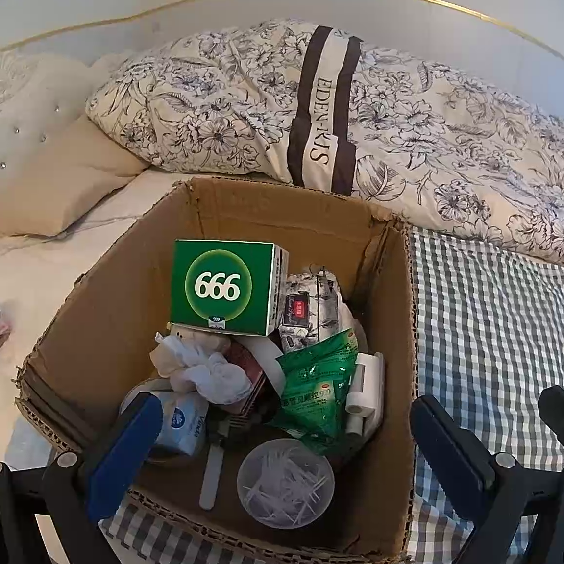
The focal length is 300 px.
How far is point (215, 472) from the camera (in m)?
0.232
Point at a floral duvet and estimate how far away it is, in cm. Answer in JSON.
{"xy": [301, 104], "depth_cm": 60.0}
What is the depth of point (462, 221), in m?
0.435
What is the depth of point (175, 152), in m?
0.564
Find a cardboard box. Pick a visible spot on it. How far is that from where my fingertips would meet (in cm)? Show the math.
Where the fingertips would meet: pixel (285, 389), depth: about 13.1 cm
Cardboard box: pixel (227, 285), depth: about 24.0 cm
Ahead = object depth - fingertip depth = 24.0 - 13.1 = 10.9 cm
Right of the fingertips: about -4.7 cm
Down from the fingertips: about -5.5 cm
Total distance = sqrt(ahead^2 + right^2 + down^2) = sqrt(10.9^2 + (-4.7)^2 + (-5.5)^2) = 13.1 cm
